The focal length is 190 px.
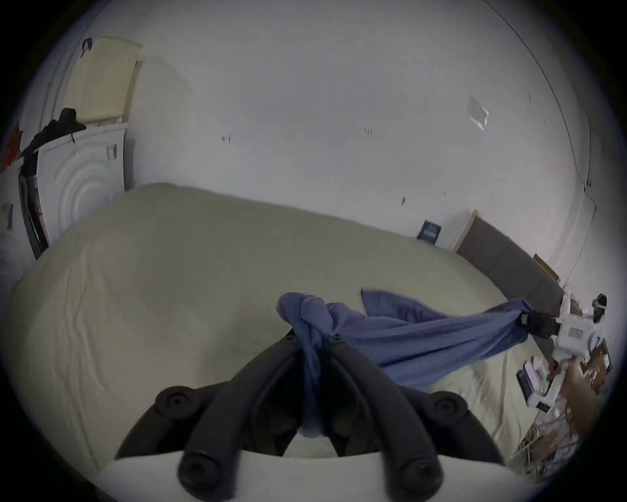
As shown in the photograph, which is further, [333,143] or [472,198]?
[472,198]

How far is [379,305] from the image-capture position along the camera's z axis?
1.363ft

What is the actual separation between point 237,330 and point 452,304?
0.659 metres

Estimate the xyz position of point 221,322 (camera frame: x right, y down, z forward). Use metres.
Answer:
(-0.158, 0.121, 0.278)

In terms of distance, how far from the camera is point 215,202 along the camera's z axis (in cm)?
69.6

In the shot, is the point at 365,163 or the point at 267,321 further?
the point at 365,163

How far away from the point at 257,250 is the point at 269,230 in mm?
141

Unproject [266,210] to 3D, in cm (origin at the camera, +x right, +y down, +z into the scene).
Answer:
(-20.0, -17.7, 76.3)

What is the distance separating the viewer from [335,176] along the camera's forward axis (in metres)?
0.858

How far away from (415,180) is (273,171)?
30.14 inches

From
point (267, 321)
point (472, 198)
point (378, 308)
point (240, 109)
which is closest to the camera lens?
point (267, 321)

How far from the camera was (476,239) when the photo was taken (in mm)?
920

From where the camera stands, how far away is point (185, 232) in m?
0.459

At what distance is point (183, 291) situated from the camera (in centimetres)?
30.0

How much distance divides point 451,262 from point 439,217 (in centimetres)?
32.9

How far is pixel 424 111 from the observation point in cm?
67.4

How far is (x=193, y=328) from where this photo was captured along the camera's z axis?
248 millimetres

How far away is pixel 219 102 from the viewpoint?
60.1 cm

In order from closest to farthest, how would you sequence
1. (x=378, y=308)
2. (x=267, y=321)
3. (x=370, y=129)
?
(x=267, y=321) < (x=378, y=308) < (x=370, y=129)

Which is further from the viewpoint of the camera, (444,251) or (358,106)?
(444,251)

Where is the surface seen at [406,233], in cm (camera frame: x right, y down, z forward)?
(58.5, -11.6, 107.2)

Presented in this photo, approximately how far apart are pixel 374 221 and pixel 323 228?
1.319 feet

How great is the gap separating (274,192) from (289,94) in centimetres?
48.7
